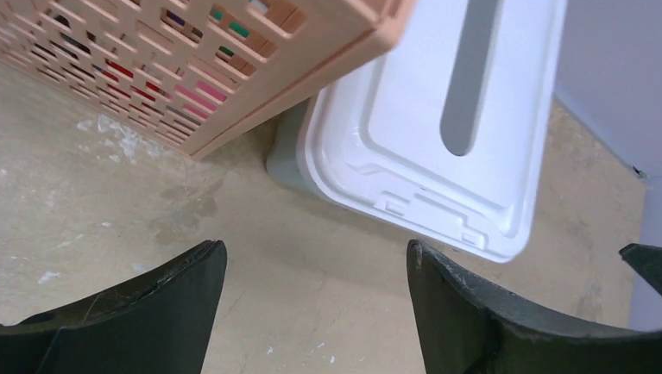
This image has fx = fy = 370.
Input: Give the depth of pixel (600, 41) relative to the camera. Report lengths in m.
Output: That's 0.496 m.
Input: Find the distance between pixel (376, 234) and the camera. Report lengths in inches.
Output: About 16.5 in.
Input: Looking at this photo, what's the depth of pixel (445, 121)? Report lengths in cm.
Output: Close to 26.2 cm.
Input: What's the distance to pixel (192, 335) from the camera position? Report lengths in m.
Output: Around 0.113 m.
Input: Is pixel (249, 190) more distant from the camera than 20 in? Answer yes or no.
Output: No.
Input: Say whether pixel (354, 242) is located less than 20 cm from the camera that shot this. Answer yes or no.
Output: No.
